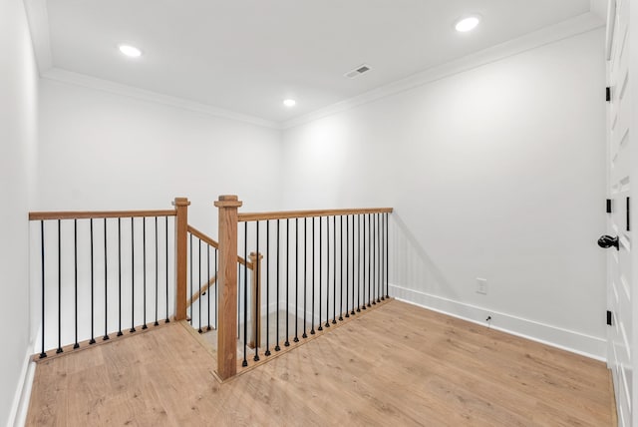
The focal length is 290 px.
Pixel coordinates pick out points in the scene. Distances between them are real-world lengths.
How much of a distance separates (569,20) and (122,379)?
12.4 feet

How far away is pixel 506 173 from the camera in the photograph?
2.38 metres

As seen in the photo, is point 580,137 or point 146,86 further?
point 146,86

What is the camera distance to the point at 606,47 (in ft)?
6.11

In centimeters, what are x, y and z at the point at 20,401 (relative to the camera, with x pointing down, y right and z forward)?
(93, -148, 143)

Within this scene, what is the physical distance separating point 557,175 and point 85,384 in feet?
11.2

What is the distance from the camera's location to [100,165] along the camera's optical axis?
3.06 m

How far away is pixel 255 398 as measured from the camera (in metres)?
1.57

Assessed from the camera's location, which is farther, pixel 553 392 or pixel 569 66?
pixel 569 66

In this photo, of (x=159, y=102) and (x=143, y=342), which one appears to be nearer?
(x=143, y=342)

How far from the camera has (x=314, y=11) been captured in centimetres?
198

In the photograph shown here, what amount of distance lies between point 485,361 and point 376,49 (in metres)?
2.53

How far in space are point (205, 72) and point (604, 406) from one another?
12.5ft

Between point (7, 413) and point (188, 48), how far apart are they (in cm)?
255

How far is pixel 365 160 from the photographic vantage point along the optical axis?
137 inches

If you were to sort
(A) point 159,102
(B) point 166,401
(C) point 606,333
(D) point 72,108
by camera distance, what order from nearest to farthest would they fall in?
(B) point 166,401
(C) point 606,333
(D) point 72,108
(A) point 159,102

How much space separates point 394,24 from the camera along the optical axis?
83.6 inches

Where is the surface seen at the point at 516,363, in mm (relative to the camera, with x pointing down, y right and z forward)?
(1002, 1321, 1931)

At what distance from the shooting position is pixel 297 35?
2260 millimetres

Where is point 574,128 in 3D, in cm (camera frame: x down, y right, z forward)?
(-61, 183, 207)

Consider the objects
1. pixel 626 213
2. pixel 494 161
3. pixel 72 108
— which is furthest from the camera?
pixel 72 108

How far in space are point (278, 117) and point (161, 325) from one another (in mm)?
3161

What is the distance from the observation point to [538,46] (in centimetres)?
221
